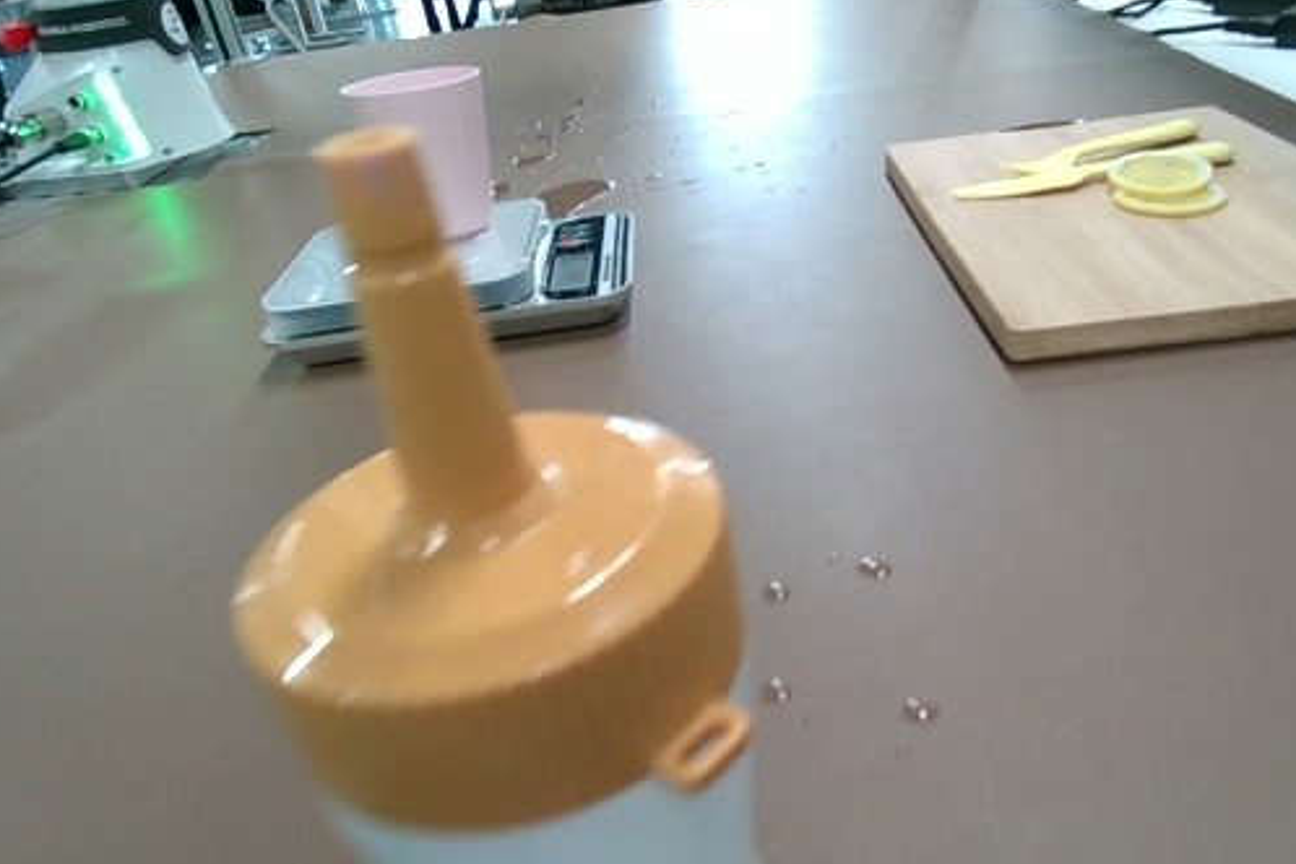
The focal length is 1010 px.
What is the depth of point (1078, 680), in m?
0.297
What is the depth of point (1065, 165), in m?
0.616
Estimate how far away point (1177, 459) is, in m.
0.387
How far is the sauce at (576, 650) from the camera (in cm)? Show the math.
Real size ≈ 4.7 cm
Edges: (282, 715), (742, 614)
Size in pixels = √((742 - 282)² + (715 - 614)²) = 471 px
Distance from the camera = focal length × real size / size in pixels = 1010 × 4.7 / 471 = 10.1 cm
